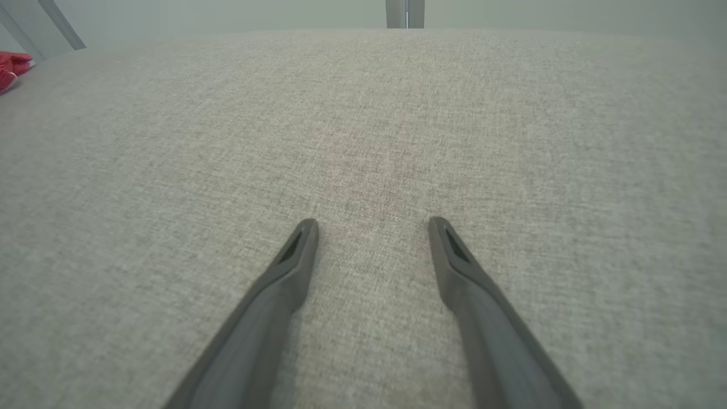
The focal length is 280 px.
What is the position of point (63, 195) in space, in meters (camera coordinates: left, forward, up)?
(0.142, 0.127, 0.004)

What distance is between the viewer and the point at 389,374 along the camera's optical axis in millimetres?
70

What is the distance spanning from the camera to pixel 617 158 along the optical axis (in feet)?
0.343

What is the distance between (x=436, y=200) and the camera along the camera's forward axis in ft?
0.328

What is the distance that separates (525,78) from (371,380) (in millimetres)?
158

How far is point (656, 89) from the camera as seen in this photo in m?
0.133

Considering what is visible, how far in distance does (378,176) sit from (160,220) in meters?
0.087

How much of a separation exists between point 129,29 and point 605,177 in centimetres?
105.4

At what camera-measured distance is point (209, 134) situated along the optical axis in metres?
0.141

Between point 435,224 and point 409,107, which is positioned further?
point 409,107

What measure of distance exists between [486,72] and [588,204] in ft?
0.309

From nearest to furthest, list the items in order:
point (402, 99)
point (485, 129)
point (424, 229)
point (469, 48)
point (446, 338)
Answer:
point (446, 338) < point (424, 229) < point (485, 129) < point (402, 99) < point (469, 48)

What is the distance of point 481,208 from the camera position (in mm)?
96

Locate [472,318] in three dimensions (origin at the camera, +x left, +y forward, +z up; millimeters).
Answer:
(-27, 69, -29)

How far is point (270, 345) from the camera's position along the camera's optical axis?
0.219ft

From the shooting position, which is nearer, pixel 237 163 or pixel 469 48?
pixel 237 163

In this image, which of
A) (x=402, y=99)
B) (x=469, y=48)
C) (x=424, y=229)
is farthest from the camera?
(x=469, y=48)

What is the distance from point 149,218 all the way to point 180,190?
16 millimetres

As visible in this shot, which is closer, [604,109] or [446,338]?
[446,338]

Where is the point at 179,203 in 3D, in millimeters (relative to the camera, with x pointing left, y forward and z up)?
(75, 113, 0)

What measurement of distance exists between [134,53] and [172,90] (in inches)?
5.49

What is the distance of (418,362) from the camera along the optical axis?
71 millimetres

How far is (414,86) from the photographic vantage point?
0.490 ft
